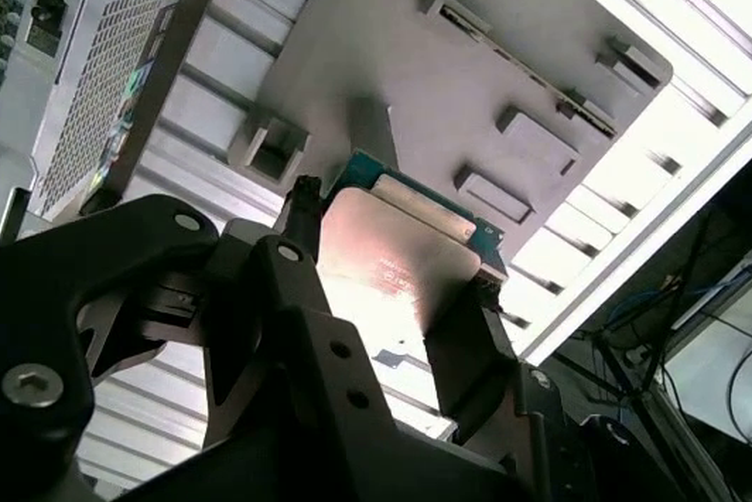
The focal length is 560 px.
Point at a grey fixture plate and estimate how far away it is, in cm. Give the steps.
Position in the image: (363, 40)
Opposite edges: (307, 4), (595, 161)
Span in the image = sqrt((595 - 307)**2 + (161 - 4)**2) = 328 px
Physical span ~ 21.5 cm
Depth = focal length * physical span / span in the image = 560 * 21.5 / 328 = 36.7 cm
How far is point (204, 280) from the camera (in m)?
0.103
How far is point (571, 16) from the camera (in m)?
0.333
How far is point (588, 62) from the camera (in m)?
0.347
